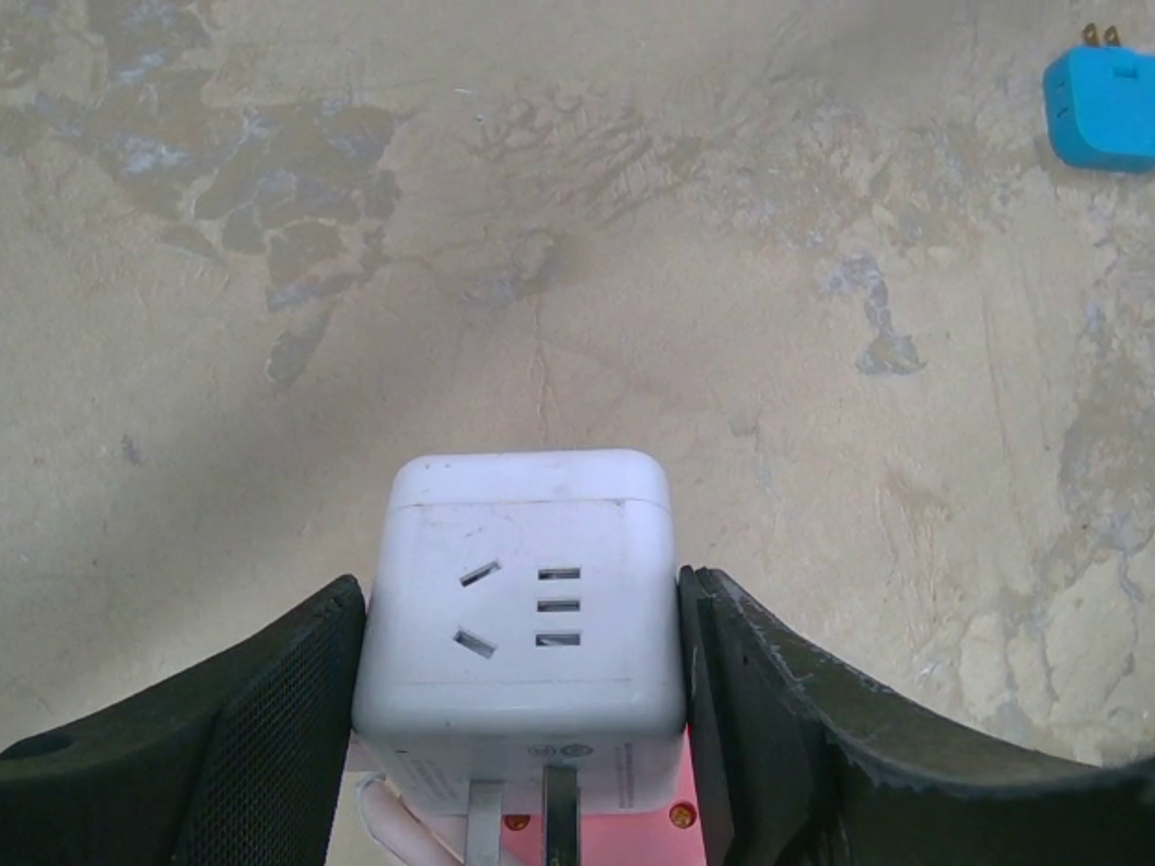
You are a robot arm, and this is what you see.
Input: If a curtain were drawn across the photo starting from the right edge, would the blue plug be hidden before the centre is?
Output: yes
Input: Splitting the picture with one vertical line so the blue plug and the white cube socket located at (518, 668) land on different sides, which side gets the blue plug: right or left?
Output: right
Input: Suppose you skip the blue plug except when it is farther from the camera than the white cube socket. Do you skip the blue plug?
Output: no
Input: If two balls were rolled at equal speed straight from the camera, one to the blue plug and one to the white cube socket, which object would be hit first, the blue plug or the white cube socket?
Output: the white cube socket
